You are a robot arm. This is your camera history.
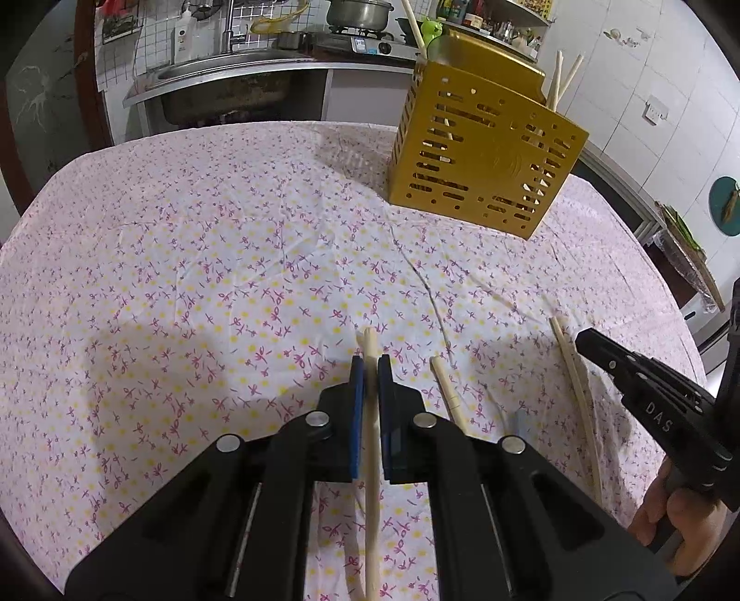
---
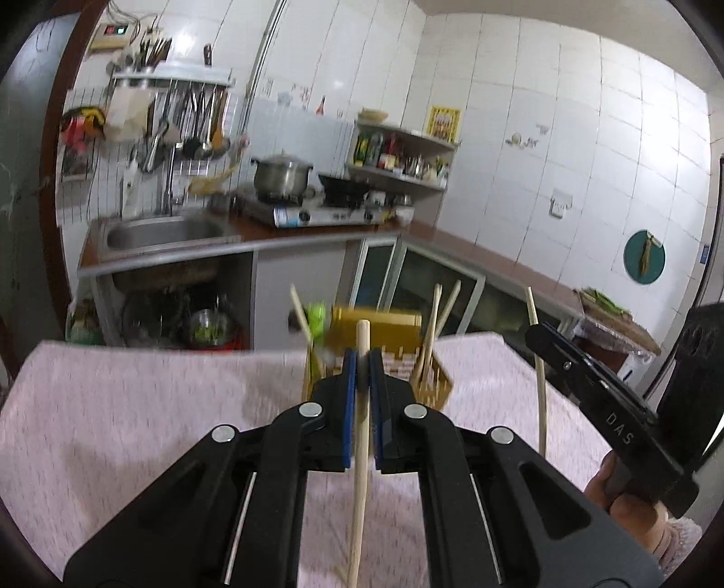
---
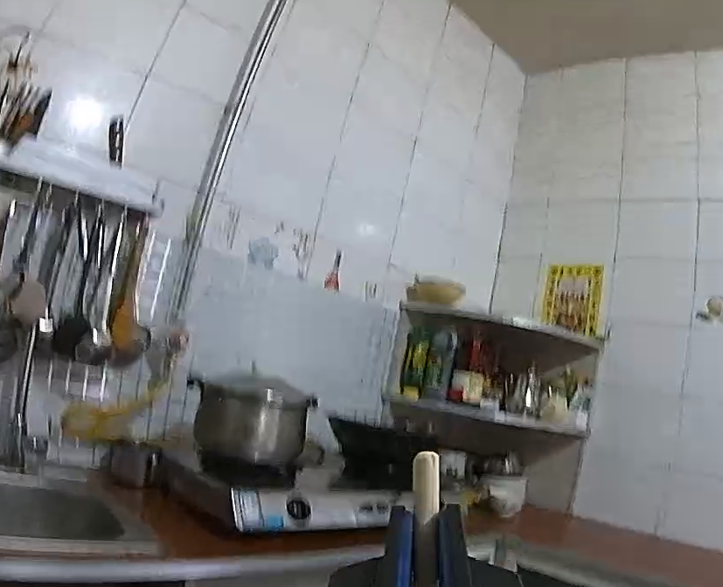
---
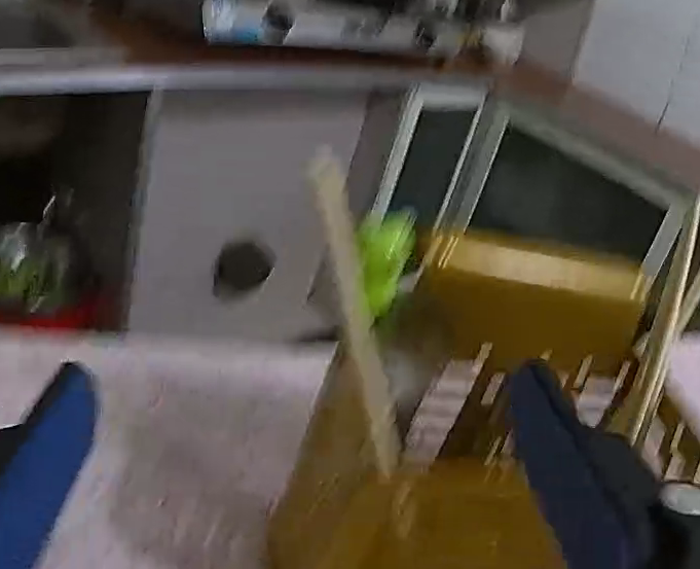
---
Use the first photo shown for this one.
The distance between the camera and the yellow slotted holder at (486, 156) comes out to 7.7 in.
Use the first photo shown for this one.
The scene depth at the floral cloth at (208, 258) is 6.6 in.
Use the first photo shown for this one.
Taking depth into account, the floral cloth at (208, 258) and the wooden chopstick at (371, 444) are 5.9 in apart.
